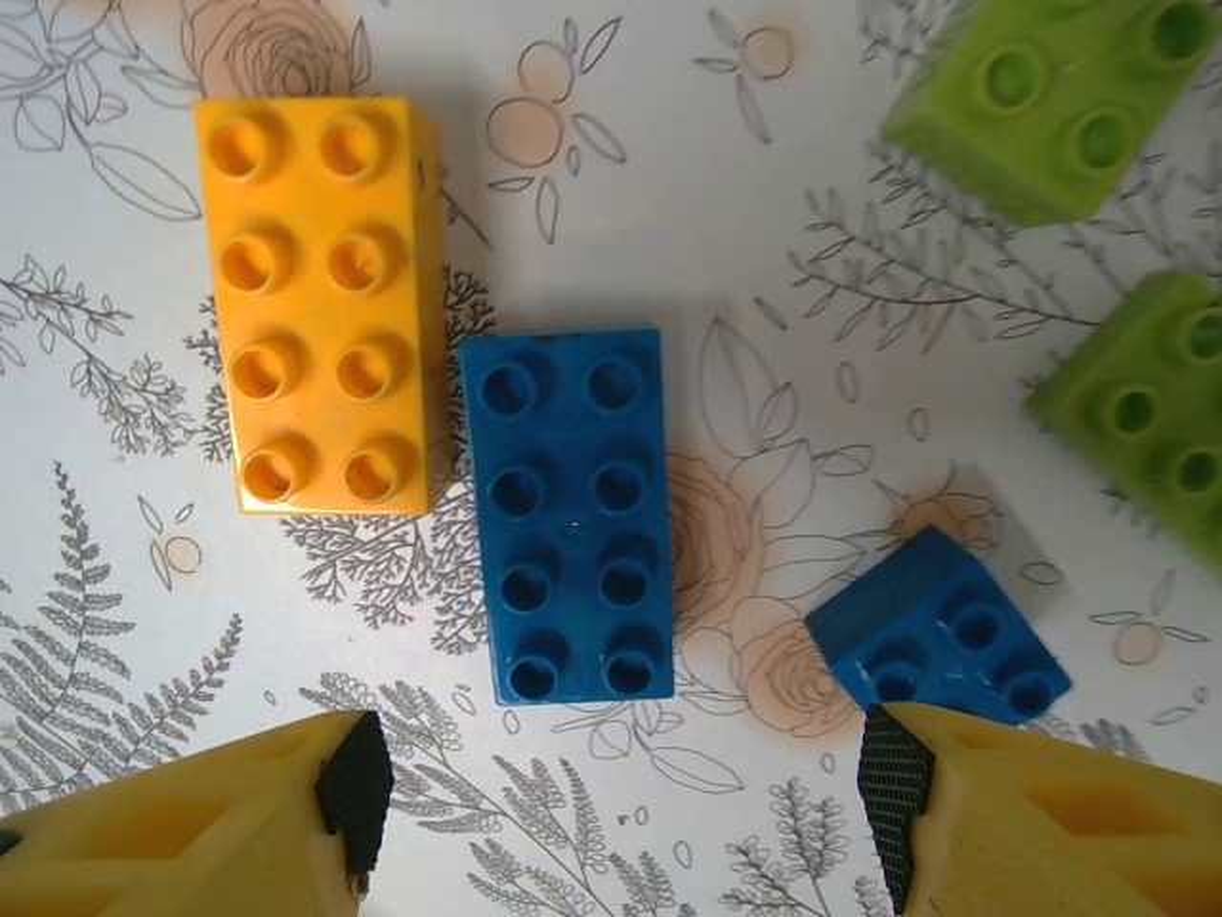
Horizontal move in the image needed to bring the small blue brick at (940, 640) to the blue oblong brick at (569, 512): left.
To place the small blue brick at (940, 640) at the orange-yellow oblong brick at (316, 306), the robot would have to move it horizontally to the left in the image.
In this shot, the vertical image direction of the orange-yellow oblong brick at (316, 306) with respect to the blue oblong brick at (569, 512) is up.
In this shot, the vertical image direction of the small blue brick at (940, 640) with respect to the orange-yellow oblong brick at (316, 306) is down.
